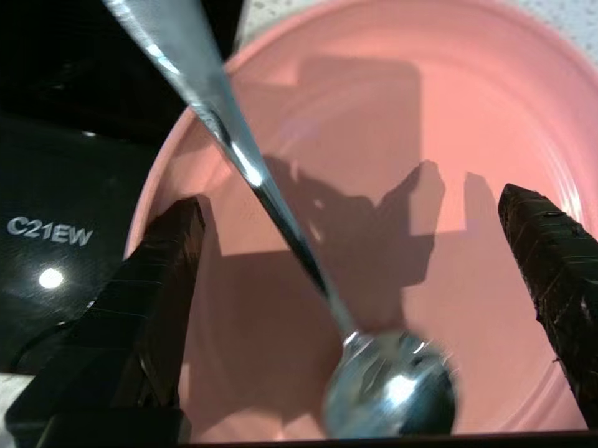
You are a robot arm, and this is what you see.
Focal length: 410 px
- the single salmon-pink plate near (481, 125) distance from lens: 6.1 inches
- depth at the point at (397, 201): 5.9 inches
- the point at (20, 236) depth from viewpoint: 4.7 inches
- the point at (240, 419) camera range: 5.4 inches
